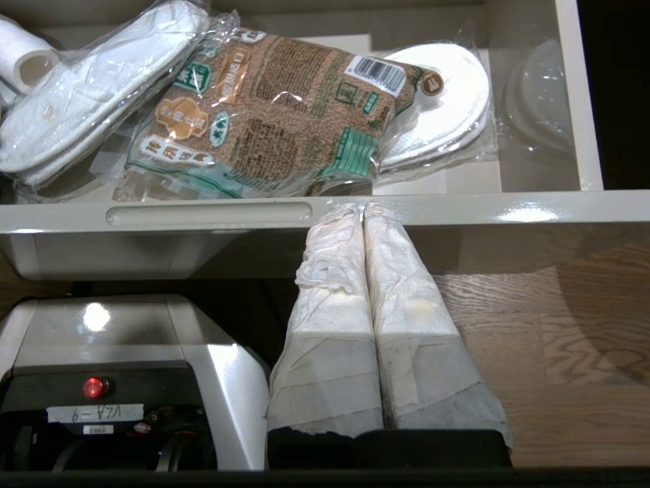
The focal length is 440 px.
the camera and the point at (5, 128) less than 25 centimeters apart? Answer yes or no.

No

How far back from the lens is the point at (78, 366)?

~58.0 centimeters

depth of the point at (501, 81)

~44.8 centimeters

